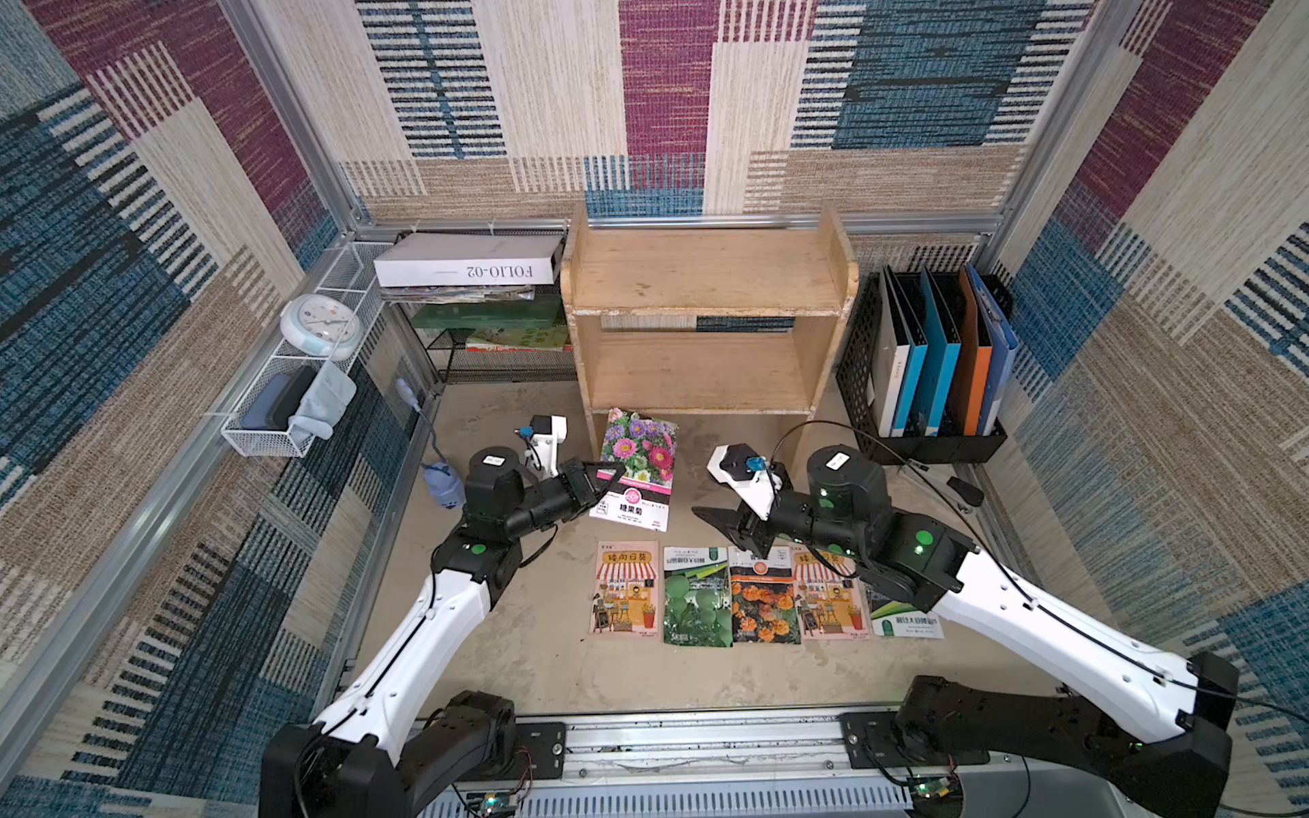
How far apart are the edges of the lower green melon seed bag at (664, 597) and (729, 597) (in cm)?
11.3
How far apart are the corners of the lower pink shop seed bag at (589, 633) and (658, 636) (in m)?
0.12
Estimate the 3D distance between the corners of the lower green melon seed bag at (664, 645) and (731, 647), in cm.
11.1
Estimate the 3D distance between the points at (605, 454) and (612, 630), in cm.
32.0
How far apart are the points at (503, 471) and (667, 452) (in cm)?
27.0
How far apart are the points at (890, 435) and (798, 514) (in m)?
0.54
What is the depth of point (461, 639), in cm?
53.0
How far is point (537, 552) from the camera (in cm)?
69.1
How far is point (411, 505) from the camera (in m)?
1.03
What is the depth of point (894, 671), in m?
0.82
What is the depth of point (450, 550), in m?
0.58
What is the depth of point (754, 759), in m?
0.74
